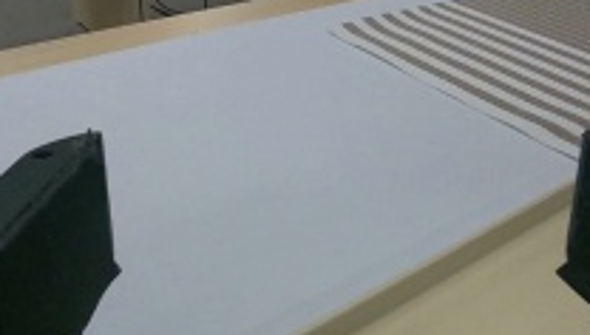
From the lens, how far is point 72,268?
0.273ft

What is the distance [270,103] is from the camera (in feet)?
1.32

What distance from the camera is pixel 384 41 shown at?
19.86 inches

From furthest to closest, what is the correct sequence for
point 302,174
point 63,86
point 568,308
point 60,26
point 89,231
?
point 60,26
point 63,86
point 302,174
point 568,308
point 89,231

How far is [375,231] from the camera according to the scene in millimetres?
299

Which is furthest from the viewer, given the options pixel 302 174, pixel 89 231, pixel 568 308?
pixel 302 174

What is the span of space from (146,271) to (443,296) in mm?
127

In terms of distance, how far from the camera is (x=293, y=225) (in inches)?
11.79

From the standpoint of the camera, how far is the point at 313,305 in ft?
0.85

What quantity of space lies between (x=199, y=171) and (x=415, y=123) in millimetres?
143

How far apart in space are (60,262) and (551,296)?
0.24 metres

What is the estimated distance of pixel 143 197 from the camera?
310 mm

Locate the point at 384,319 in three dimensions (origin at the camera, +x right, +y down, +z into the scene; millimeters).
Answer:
(36, 60, 251)

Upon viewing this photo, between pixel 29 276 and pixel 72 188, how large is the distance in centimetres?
1.4

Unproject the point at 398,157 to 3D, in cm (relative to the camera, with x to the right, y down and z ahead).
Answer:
(5.9, -0.6, 35.5)

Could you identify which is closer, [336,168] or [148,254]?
[148,254]

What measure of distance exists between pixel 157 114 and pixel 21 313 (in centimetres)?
31.8

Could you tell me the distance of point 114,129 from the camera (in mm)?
365

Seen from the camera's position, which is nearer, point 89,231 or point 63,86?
point 89,231

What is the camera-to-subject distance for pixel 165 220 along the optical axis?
0.971 ft

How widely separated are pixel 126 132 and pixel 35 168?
0.28 metres

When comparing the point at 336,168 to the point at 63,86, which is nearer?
the point at 336,168

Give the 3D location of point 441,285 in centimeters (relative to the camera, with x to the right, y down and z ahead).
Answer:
(6.3, 5.0, 26.9)
